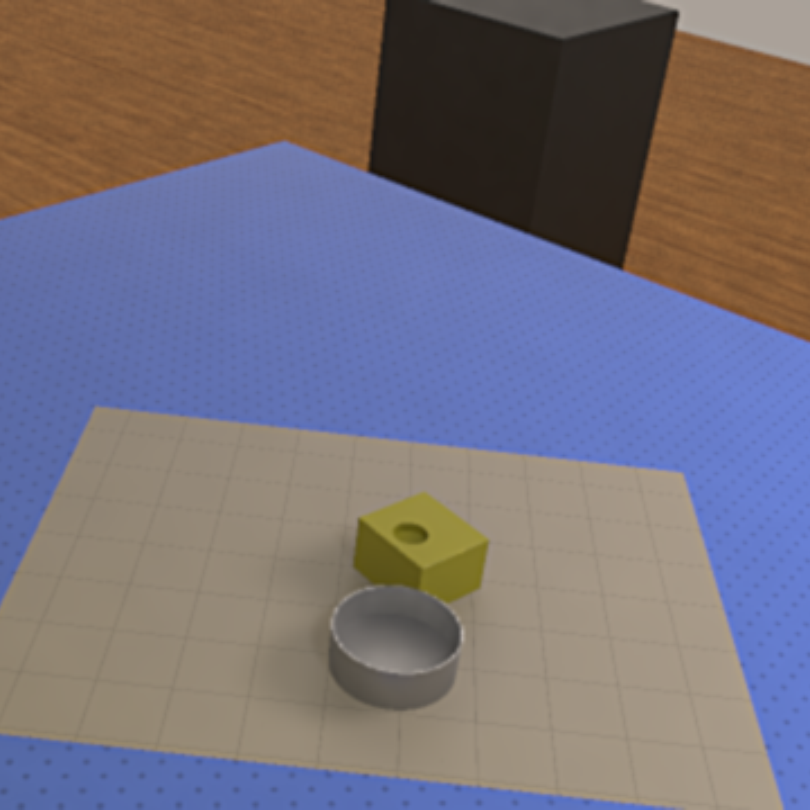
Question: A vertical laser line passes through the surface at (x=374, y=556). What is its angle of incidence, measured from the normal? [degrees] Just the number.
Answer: 90

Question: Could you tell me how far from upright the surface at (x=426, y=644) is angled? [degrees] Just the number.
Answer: 90

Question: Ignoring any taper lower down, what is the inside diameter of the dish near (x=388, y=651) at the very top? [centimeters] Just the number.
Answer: 8

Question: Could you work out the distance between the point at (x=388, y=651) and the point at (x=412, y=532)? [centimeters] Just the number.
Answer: 10

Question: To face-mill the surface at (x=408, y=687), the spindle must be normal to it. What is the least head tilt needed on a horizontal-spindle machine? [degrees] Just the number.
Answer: 1

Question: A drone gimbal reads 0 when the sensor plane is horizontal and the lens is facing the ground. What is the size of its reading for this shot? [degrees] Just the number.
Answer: 60

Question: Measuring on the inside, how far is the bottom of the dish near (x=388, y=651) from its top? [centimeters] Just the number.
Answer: 2

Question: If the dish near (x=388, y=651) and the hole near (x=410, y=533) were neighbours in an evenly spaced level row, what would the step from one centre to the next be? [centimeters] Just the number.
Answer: 8

